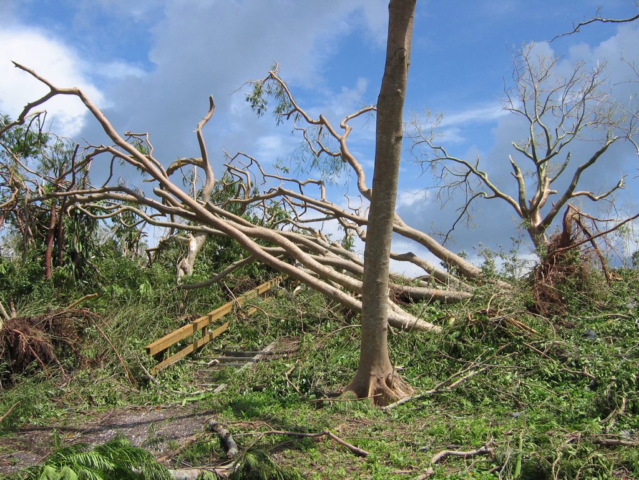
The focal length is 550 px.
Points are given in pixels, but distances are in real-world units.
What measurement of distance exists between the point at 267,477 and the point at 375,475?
3.02ft

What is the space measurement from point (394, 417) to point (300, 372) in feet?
6.34

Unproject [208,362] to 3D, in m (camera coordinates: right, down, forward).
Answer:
(-1.97, 2.17, 9.69)

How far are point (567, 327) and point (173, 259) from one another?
9.04 m

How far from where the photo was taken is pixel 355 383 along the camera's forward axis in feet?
22.5

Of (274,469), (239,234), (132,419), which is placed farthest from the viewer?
(239,234)

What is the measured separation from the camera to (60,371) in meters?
8.36

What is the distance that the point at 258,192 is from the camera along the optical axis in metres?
14.4

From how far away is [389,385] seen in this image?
6816 mm

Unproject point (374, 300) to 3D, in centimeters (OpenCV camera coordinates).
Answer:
(66, 73, 659)

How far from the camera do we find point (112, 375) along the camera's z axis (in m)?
8.36

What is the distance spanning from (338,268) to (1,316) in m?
5.90

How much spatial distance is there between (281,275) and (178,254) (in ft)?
8.91

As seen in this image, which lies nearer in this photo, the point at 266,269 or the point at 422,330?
the point at 422,330

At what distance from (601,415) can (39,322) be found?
7.99m

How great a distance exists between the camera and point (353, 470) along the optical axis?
190 inches

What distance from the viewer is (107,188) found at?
9.70 m

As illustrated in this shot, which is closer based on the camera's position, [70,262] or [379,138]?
[379,138]

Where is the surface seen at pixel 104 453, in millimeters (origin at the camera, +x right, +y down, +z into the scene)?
(-1602, 1588, 4078)

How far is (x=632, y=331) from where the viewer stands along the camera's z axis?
7.56 meters

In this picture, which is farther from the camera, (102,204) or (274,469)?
(102,204)

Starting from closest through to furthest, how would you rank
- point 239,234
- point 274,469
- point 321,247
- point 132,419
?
point 274,469
point 132,419
point 239,234
point 321,247

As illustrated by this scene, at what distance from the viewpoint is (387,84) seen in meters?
6.07
